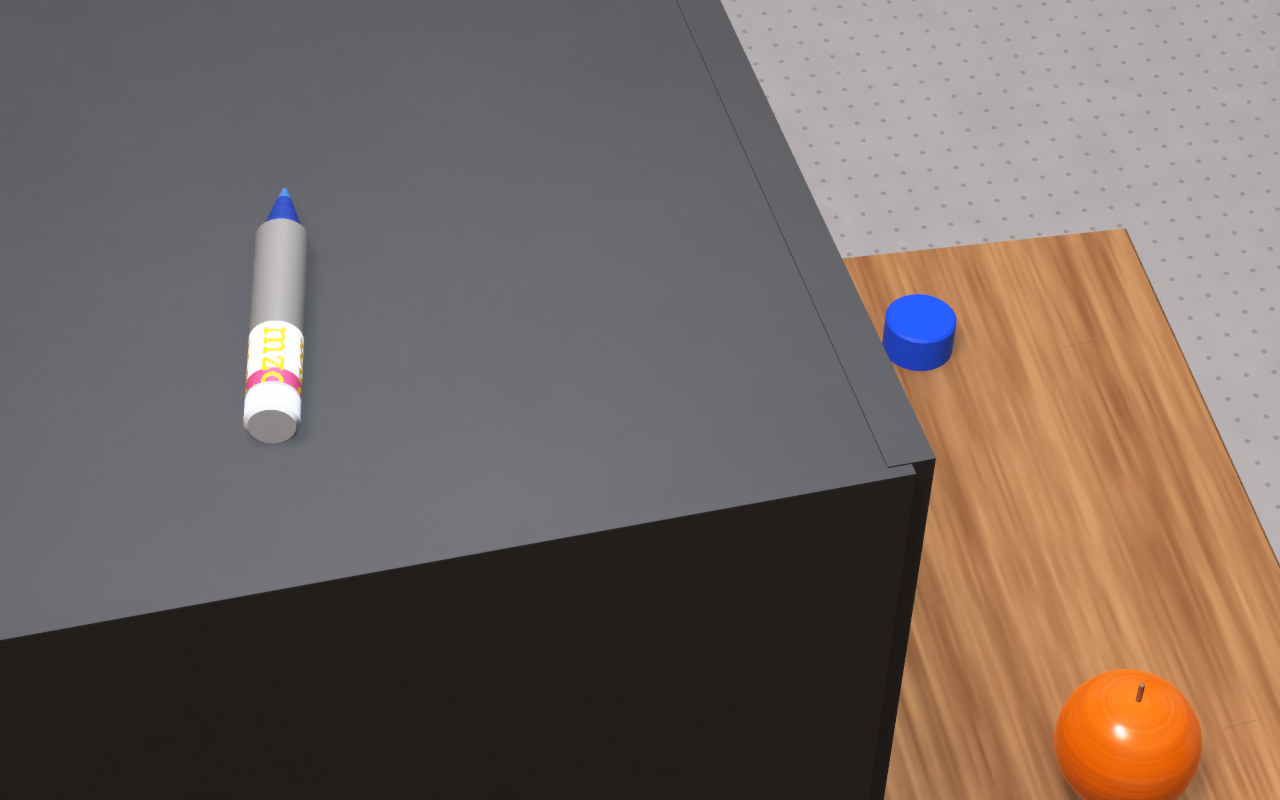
So how far away from us is the marker seen at (277, 326) in this picture (cm)? Leave out the unit.
Answer: 71.6
Please give distance of the cylinder seen at (919, 332) from the marker seen at (277, 326). Use cm. Leave out the unit.
Answer: 69.2
How far does the camera sit from the cylinder seen at (919, 332) (cm)? Leave out the unit.
Answer: 136.9
Tell me the distance from the viewpoint to the point at (1097, 743). Use cm. Leave out the unit.
Answer: 116.2
Give the 3D distance separating the point at (1179, 761) and the point at (1109, 732). Use cm. Leave out the unit.
Answer: 3.2
